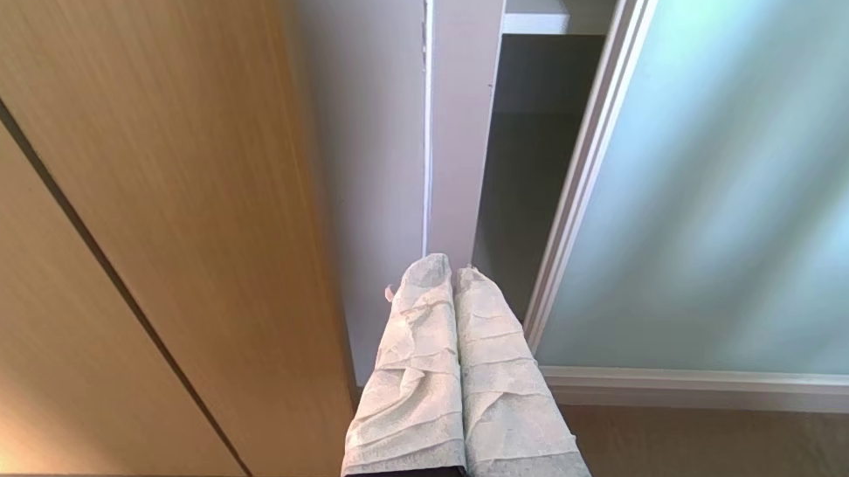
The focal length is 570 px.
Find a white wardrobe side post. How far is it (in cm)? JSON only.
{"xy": [458, 139], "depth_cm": 45.9}
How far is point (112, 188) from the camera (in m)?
0.330
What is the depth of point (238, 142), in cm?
30.7
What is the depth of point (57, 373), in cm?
49.8
